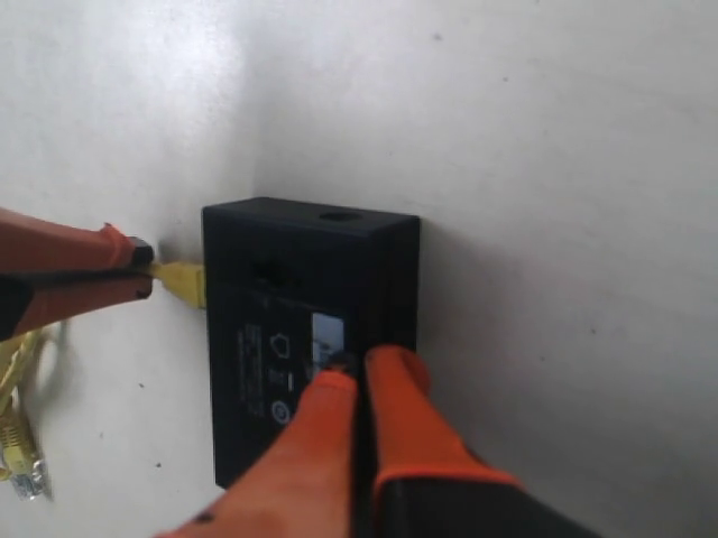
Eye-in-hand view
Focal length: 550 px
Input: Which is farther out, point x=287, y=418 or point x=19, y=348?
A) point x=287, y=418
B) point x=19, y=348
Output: B
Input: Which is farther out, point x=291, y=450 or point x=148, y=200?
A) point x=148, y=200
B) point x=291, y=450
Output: A
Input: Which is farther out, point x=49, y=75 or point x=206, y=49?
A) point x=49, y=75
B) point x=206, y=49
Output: A
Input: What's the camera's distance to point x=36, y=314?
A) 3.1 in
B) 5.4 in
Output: B
